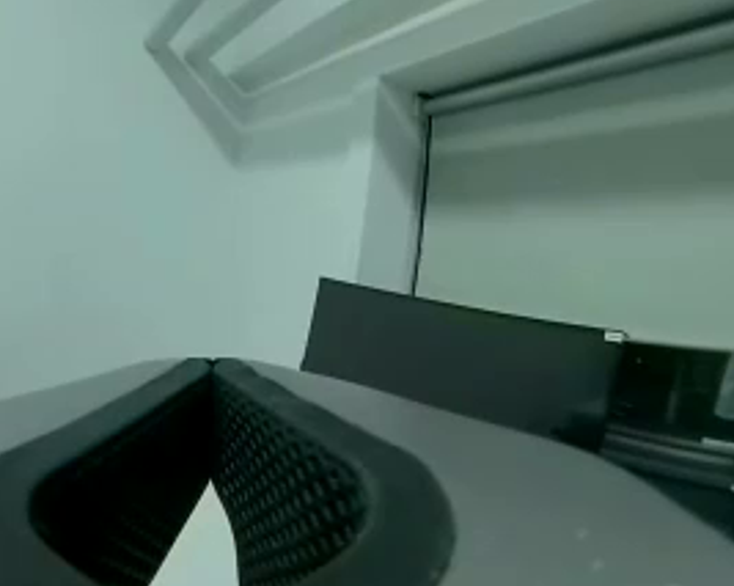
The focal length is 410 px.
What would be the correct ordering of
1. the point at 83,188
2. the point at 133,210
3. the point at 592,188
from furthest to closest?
the point at 133,210 → the point at 83,188 → the point at 592,188

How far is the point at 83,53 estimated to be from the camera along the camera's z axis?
1.126m

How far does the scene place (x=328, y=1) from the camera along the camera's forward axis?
3.651ft

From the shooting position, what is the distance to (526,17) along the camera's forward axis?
81.0 cm

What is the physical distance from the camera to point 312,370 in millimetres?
977

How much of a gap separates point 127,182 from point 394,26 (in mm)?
1112

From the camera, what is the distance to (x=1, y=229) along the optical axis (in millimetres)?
1016

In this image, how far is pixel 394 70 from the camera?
1.095m

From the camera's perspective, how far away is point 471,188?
3.845 ft

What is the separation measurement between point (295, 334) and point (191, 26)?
4.544ft

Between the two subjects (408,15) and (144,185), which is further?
(144,185)

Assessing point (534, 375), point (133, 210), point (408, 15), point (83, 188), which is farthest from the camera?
point (133, 210)

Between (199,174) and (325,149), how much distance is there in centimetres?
62.3

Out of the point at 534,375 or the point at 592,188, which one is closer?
the point at 534,375

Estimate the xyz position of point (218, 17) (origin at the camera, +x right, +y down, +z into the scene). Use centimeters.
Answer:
(-61.2, -123.7, 152.5)

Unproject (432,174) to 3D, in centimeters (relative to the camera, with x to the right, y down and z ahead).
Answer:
(20.8, -34.2, 126.4)

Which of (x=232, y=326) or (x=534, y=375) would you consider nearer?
(x=534, y=375)

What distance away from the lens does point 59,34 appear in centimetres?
103.6

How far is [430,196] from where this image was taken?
1271 mm

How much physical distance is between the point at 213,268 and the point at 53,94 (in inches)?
37.76

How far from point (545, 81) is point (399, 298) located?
66.5 centimetres

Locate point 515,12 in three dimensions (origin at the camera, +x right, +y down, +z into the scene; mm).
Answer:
(376, -584, 826)

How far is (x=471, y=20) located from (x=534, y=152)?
35.9 cm
